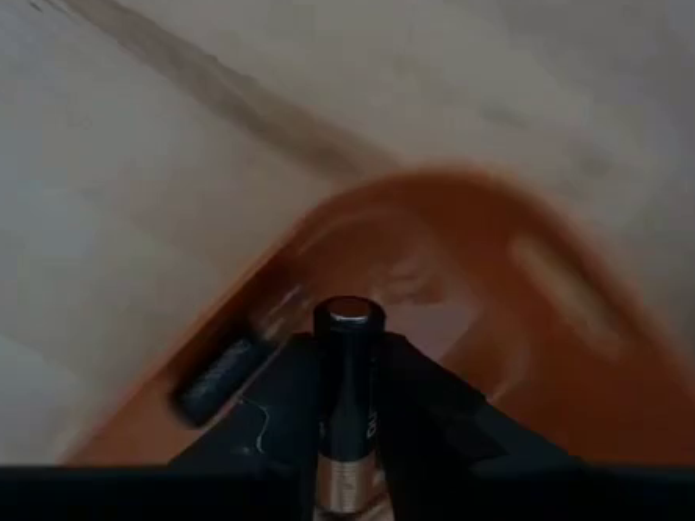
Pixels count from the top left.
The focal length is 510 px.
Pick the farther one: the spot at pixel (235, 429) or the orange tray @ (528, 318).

the orange tray @ (528, 318)

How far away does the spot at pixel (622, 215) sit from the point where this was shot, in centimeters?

15.1 cm

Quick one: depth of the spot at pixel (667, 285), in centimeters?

15.9 cm

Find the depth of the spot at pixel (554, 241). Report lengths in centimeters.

14.8 cm

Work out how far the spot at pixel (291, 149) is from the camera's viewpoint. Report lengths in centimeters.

13.3 cm

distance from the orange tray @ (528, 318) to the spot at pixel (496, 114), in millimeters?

57 mm

